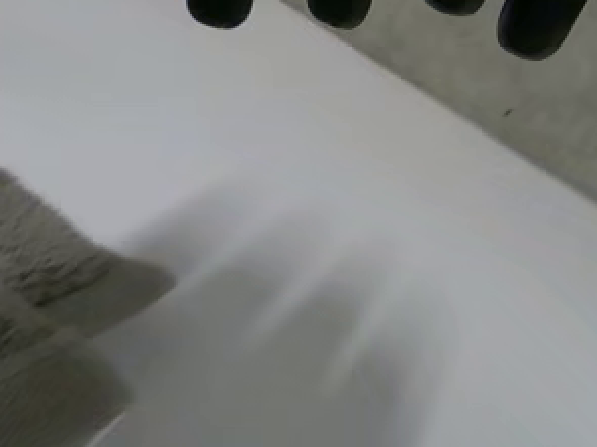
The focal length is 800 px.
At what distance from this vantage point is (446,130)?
0.478 meters

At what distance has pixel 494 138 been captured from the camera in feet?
1.695

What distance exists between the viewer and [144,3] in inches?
15.98

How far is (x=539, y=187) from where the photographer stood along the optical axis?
481mm

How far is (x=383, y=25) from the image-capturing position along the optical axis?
1.725 feet

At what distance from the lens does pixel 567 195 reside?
49.4cm

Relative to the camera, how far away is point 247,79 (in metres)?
0.389

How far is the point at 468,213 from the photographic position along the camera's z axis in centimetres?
39.4

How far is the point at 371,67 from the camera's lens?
508 mm
